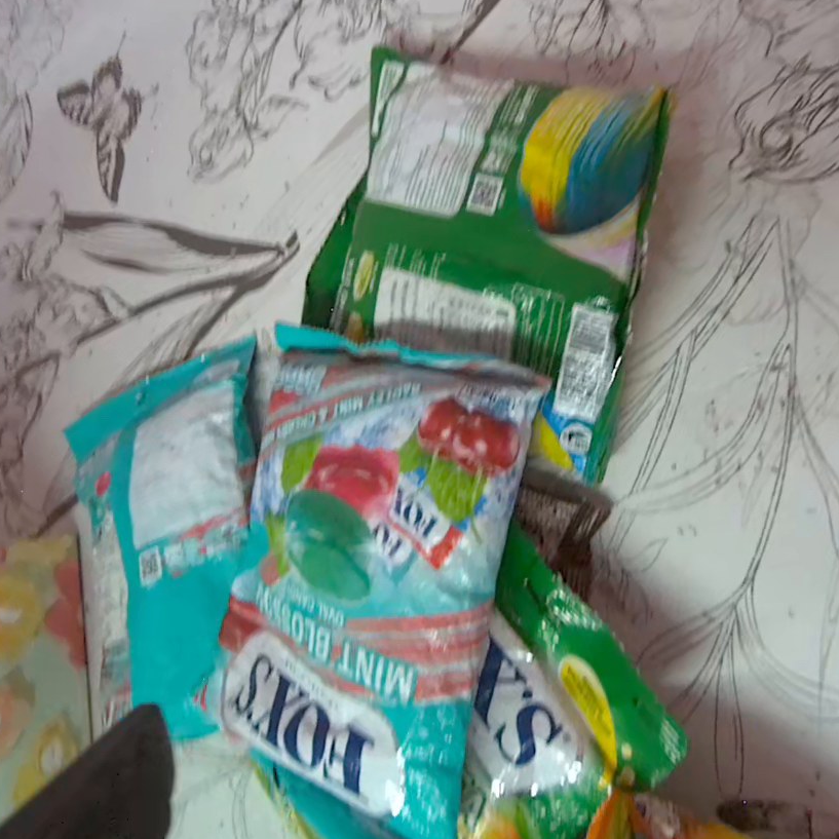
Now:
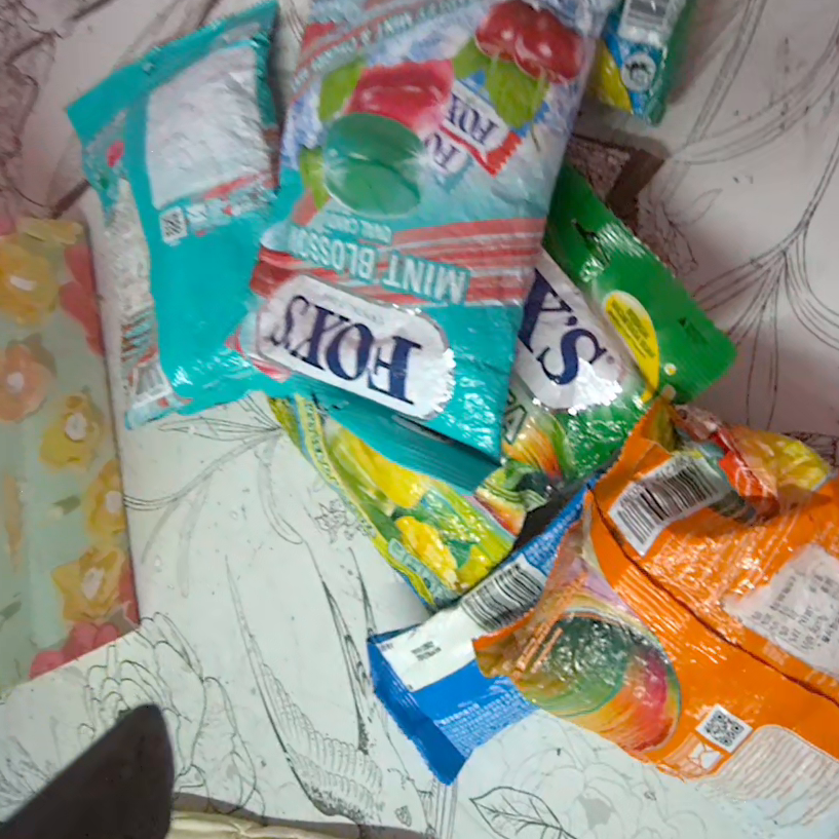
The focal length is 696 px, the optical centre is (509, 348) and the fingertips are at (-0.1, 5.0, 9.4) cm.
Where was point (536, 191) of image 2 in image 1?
[480, 580]
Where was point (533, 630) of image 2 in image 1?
out of view
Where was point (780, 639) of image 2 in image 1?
out of view
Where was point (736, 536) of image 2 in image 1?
out of view
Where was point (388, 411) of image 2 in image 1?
[344, 804]
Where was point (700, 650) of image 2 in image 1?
out of view
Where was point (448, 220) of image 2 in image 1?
[396, 613]
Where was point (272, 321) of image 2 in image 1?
[238, 682]
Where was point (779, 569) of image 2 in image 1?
out of view
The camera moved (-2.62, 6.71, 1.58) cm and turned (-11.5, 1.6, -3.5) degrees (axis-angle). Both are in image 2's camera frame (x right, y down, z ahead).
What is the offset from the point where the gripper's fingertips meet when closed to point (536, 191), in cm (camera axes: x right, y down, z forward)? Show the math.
Same point in image 1: (480, 580)
Lens distortion: small, but non-square pixels can throw off triangulation
Depth by eye ≈ 21.2 cm
Right of the camera ≈ 0.8 cm
Down from the camera ≈ -4.5 cm
Offset = (right, down, depth) - fingertips = (0.8, -4.5, 21.2) - (-0.1, 5.0, 9.4) = (0.9, -9.5, 11.8) cm
Is that point where the fingertips would close? no
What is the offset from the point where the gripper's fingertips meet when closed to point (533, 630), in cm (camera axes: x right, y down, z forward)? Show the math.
Same point in image 1: out of view, so can't triangulate
Depth by eye ≈ 22.5 cm
Right of the camera ≈ 0.8 cm
Down from the camera ≈ 8.5 cm
Offset = (right, down, depth) - fingertips = (0.8, 8.5, 22.5) - (-0.1, 5.0, 9.4) = (0.9, 3.5, 13.1) cm
Is that point where the fingertips would close? no
